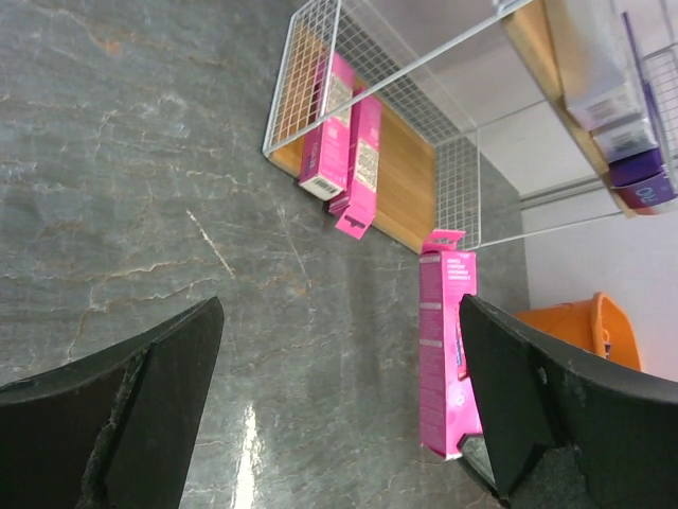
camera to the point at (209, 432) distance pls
About 31.1 cm from the camera.
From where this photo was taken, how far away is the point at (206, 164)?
35.6 cm from the camera.
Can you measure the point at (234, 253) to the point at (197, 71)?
roughly 16.7 cm
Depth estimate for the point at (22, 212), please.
Looks like 25.2 cm.
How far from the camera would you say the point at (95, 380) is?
It's about 7.8 cm away.
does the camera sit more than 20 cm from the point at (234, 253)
yes
